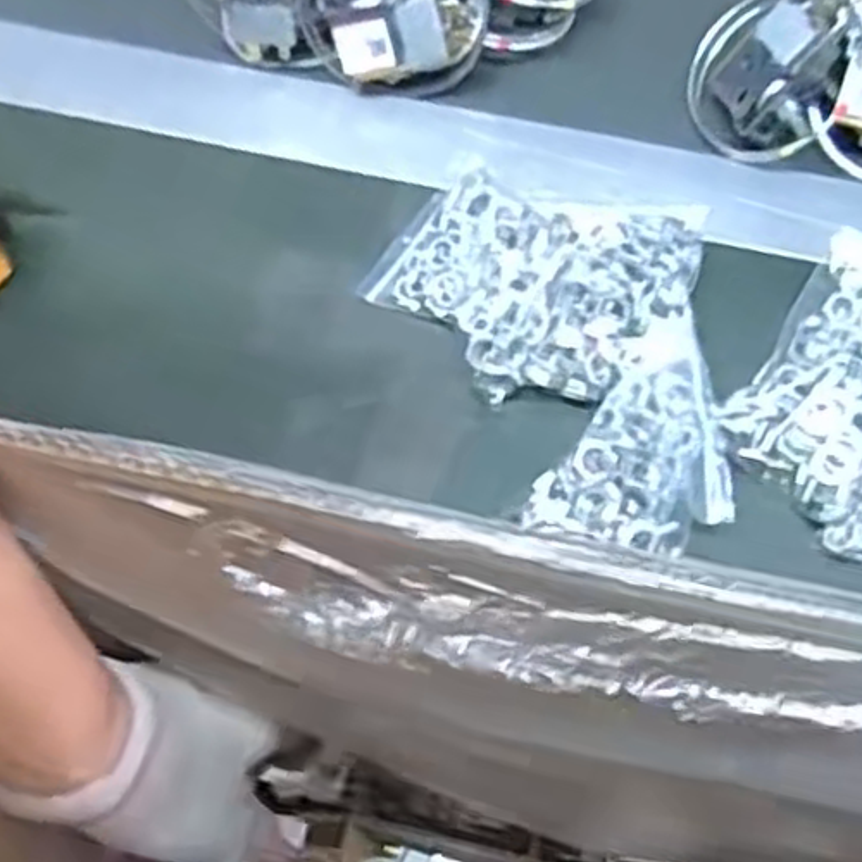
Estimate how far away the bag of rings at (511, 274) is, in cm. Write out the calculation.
Opposite edges: (362, 289), (693, 287)
True size ≈ 13.4 cm
Size in the image = √((693 − 362)² + (289 − 287)²) = 331 px
Focal length ≈ 1100 px
Distance = focal length × true size ÷ size in the image = 1100 × 13.4 ÷ 331 = 44.5 cm
